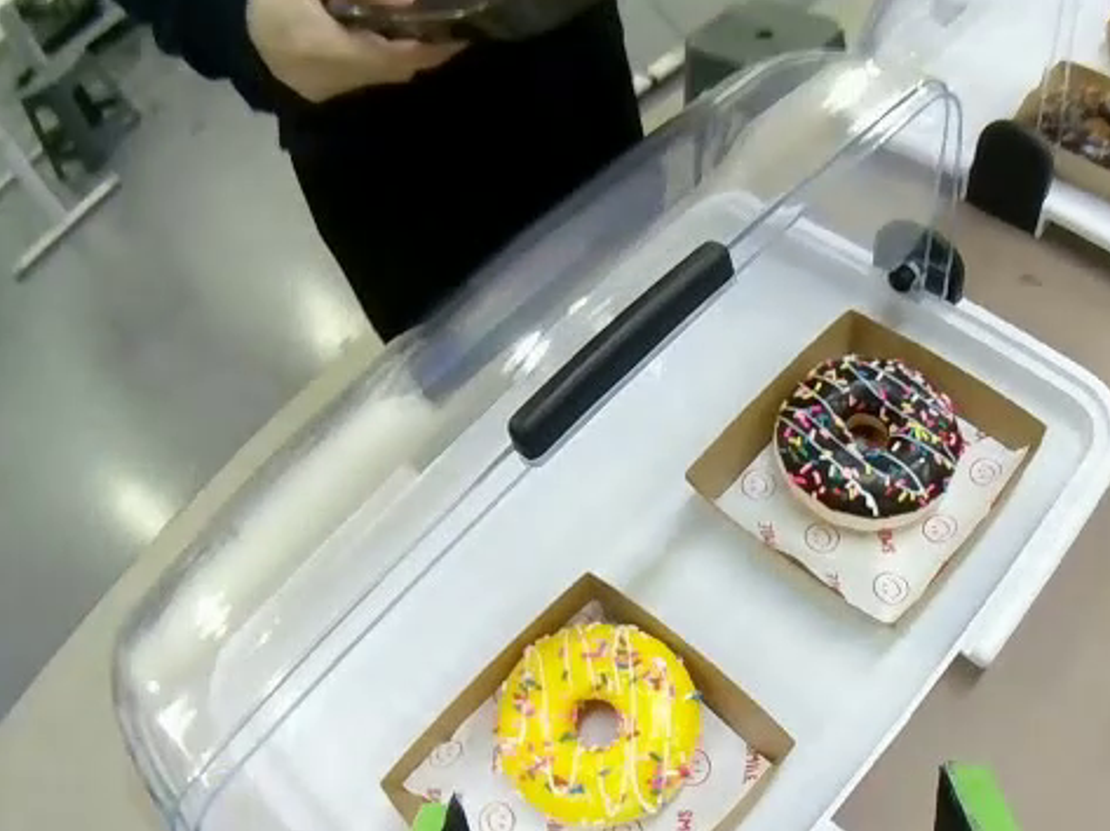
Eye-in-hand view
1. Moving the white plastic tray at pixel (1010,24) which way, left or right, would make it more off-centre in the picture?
right
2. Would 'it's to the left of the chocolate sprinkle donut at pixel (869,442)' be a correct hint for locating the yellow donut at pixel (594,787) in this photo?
yes
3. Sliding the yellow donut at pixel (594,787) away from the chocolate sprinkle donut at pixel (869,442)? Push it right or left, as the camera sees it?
left
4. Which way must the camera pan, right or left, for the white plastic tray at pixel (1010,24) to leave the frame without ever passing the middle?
left
